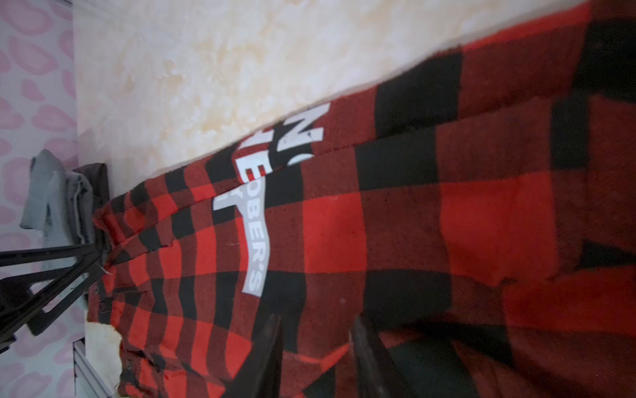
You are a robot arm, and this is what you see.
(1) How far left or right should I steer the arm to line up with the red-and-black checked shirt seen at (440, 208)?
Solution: Right 5.7 cm.
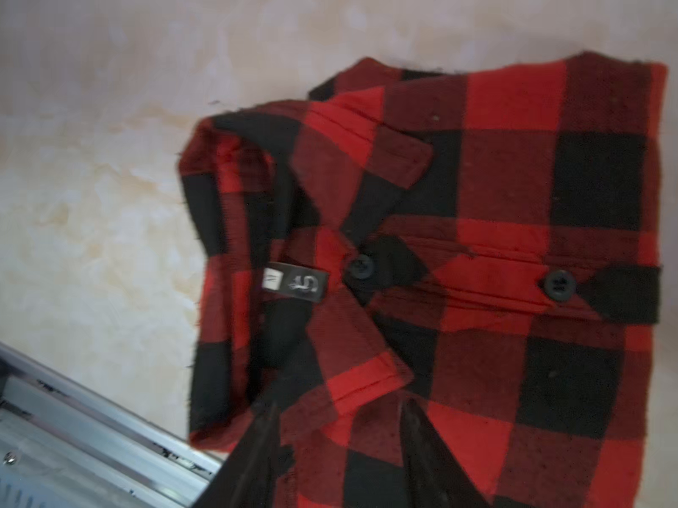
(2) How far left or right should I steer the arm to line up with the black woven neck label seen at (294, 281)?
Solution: Left 2.1 cm.
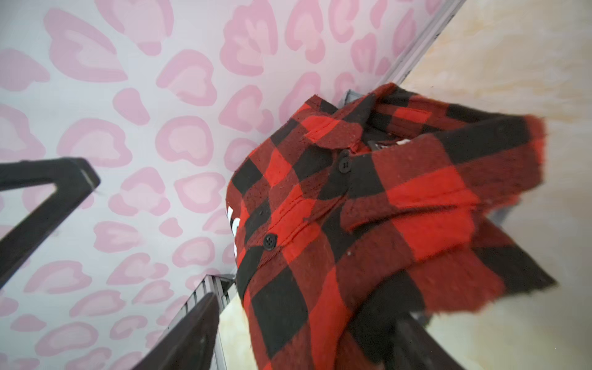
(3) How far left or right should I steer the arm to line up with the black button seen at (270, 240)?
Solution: Left 1.7 cm.
